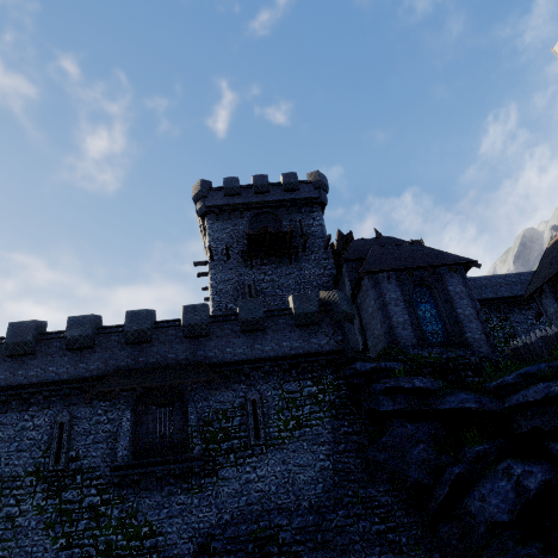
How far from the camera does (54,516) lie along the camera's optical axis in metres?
15.7

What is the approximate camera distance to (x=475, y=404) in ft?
53.9

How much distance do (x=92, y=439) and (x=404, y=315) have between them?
1731cm

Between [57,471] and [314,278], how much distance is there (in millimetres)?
20170

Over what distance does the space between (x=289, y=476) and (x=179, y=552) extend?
18.3 feet

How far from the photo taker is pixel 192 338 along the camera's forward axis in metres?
20.0

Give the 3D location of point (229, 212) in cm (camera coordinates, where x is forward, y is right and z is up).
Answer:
(3245, -415, 538)

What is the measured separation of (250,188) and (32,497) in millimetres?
26164

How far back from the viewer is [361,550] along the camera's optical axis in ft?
49.2

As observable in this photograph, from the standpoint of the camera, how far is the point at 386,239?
3001 cm

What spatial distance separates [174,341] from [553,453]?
17409 millimetres

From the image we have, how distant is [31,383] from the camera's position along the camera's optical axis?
60.5ft

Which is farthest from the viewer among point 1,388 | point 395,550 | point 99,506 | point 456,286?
point 456,286

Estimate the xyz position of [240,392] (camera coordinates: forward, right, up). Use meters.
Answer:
(18.95, -1.97, -5.85)

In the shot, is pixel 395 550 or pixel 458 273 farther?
pixel 458 273

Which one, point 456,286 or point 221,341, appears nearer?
point 221,341

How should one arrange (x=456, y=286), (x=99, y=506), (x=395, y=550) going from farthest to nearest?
(x=456, y=286), (x=99, y=506), (x=395, y=550)

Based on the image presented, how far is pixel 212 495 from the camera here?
1637 centimetres

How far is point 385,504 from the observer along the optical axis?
15952 mm

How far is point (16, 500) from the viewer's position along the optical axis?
16.0 metres

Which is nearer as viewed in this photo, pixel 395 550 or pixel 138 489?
pixel 395 550

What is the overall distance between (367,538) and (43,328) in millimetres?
19255

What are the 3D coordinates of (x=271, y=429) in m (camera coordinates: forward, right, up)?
(18.01, -0.38, -7.40)
